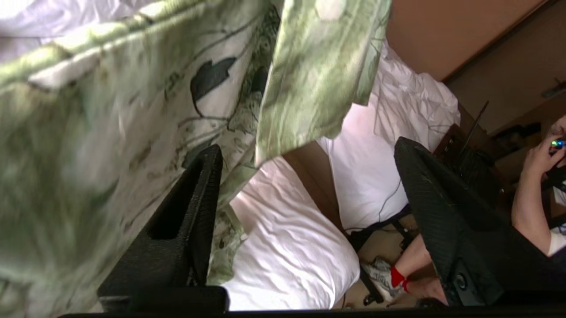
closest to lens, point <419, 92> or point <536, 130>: point <419, 92>
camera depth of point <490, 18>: 2.04m
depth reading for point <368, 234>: 1.53m
